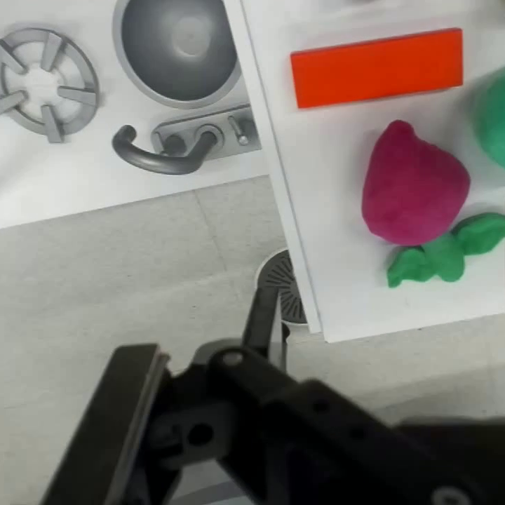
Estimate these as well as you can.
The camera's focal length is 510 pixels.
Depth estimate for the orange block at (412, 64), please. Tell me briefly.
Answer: The camera sees the orange block at (412, 64) at a depth of 0.275 meters.
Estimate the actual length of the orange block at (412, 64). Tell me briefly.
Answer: The longest side of the orange block at (412, 64) is approximately 0.091 meters.
